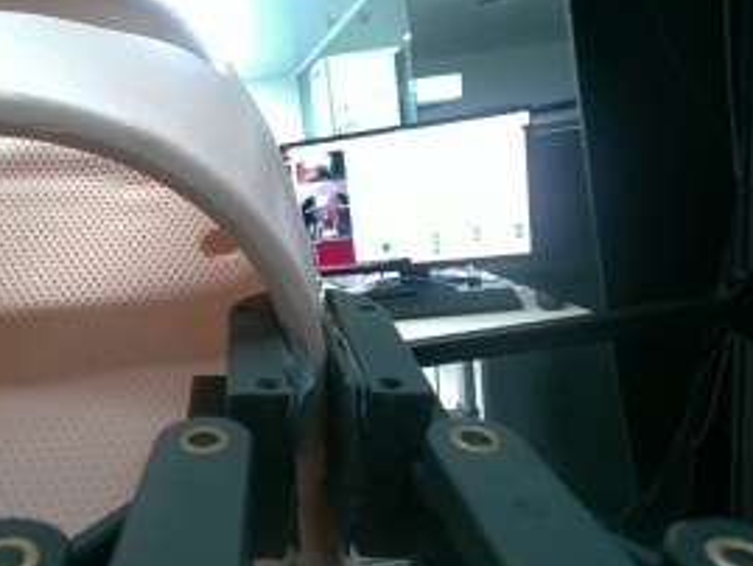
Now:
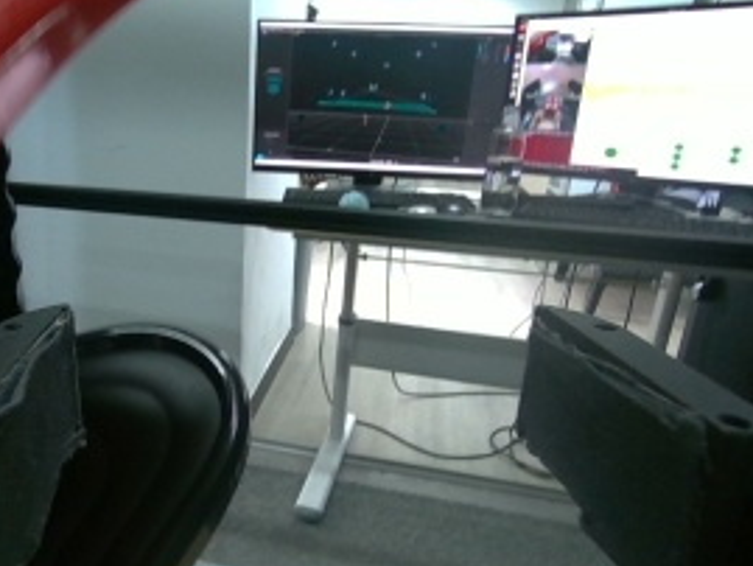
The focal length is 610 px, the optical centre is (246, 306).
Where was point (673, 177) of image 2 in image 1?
[438, 259]
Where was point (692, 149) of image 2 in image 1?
[446, 235]
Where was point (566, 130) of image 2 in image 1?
[346, 234]
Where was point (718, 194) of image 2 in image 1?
[473, 267]
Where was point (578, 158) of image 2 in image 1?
[361, 256]
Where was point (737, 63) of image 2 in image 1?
[456, 164]
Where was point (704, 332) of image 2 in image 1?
[496, 373]
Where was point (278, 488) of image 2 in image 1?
out of view
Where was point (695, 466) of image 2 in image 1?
on the gripper
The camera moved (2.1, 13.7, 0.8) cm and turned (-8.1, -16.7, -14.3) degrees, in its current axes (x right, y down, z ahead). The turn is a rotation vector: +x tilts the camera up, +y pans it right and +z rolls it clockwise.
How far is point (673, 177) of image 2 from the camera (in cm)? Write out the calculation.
Match in image 1: (438, 259)
Lens distortion: small
Corrected for the turn = (438, 259) rotated by (8.1, 16.7, 14.3) degrees = (683, 240)
Shift in y = 240 − 177 = 63 px
Pixels from centre = 240 − 306 = -66 px
Depth = (focal length × move down − pixels from centre × move ahead) / shift = (610 × 13.7 − (-66) × 0.8) / 63 = (8357 − (-52.8)) / 63 = 8409.8 / 63 = 133.5 cm
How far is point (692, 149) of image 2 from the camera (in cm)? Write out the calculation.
Match in image 1: (446, 235)
Lens distortion: small
Corrected for the turn = (446, 235) rotated by (8.1, 16.7, 14.3) degrees = (704, 214)
Shift in y = 214 − 149 = 65 px
Pixels from centre = 214 − 306 = -92 px
Depth = (focal length × move down − pixels from centre × move ahead) / shift = (610 × 13.7 − (-92) × 0.8) / 65 = (8357 − (-73.6)) / 65 = 8430.6 / 65 = 129.7 cm
